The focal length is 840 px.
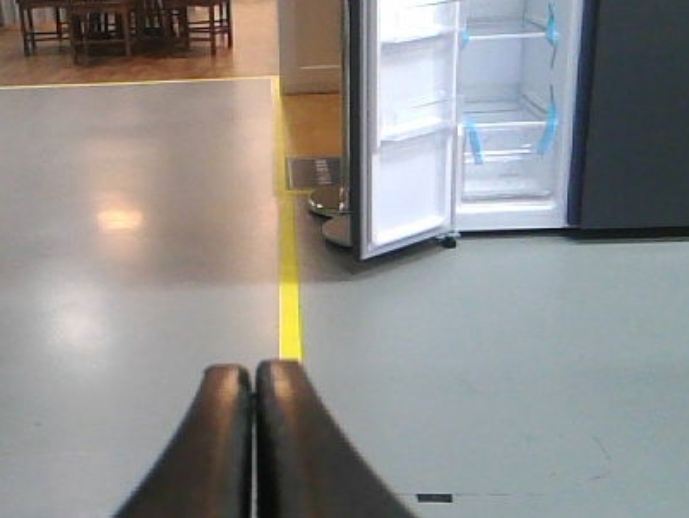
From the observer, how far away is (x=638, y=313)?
7.344 ft

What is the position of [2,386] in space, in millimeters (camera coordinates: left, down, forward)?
(793, 299, 1926)

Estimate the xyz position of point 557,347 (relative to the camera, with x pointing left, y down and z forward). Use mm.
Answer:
(-494, 204, 2080)

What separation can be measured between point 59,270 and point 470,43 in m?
1.58

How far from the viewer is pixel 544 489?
1.60 metres

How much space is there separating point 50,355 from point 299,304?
663 mm

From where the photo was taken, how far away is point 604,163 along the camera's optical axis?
8.589 feet

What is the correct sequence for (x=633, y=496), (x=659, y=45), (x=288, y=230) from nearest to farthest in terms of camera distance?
(x=633, y=496) → (x=659, y=45) → (x=288, y=230)

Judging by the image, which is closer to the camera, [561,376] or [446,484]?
[446,484]

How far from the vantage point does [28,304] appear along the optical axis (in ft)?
7.63

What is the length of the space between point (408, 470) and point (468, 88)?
5.670ft

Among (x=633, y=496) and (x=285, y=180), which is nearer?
(x=633, y=496)

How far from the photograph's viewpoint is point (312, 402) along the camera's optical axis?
0.343 feet

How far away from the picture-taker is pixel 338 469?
0.09m

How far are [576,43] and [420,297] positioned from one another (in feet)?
2.92

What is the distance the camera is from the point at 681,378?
76.89 inches

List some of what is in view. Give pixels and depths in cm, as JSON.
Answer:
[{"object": "dark grey fridge", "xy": [515, 4], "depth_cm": 293.8}]

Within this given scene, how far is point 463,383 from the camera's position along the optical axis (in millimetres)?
1933
